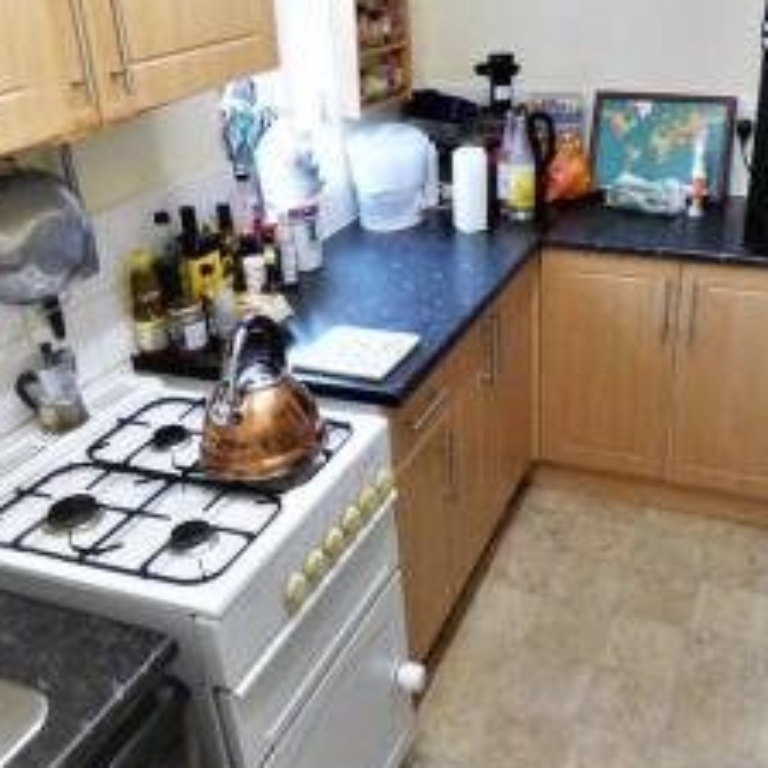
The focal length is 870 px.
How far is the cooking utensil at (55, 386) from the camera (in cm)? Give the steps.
Opposite edges: (53, 339), (53, 433)
True span ≈ 17.2 cm
Span in the image = 433 - 339 = 94 px
Depth = focal length * true span / span in the image = 870 * 17.2 / 94 = 159.2 cm
